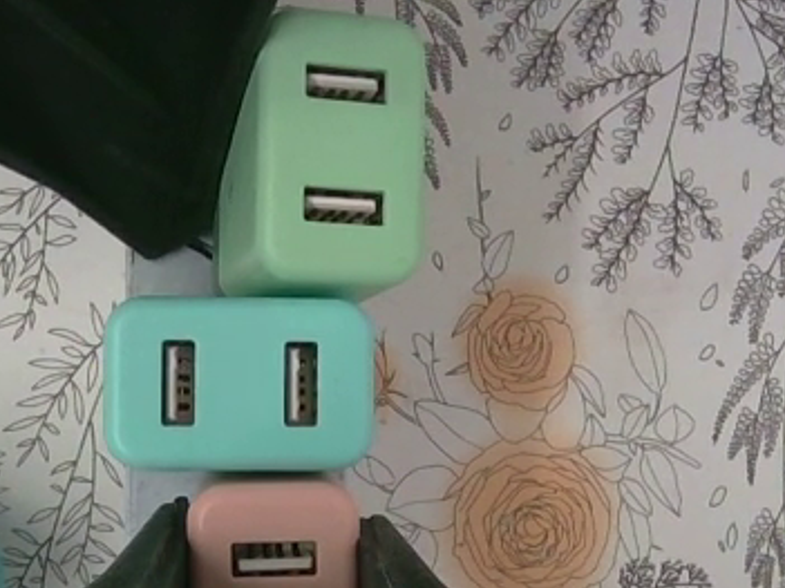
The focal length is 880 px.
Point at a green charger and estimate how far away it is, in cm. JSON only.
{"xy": [318, 211], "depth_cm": 12.9}
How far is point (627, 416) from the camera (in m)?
0.210
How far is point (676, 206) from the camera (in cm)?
20.9
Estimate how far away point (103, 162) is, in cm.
14.3
